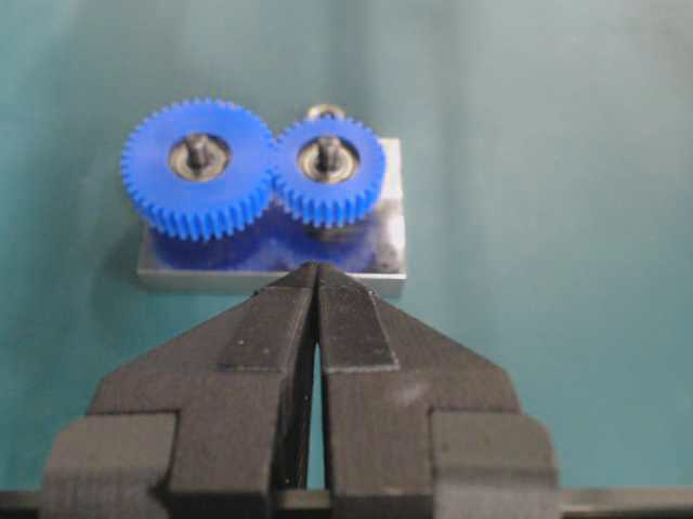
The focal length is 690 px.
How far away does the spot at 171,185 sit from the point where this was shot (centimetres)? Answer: 36
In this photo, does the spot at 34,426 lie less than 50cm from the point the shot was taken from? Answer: Yes.
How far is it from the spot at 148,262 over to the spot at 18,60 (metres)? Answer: 0.23
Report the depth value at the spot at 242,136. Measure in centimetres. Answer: 38
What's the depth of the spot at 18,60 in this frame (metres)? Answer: 0.50
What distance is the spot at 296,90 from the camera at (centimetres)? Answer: 49
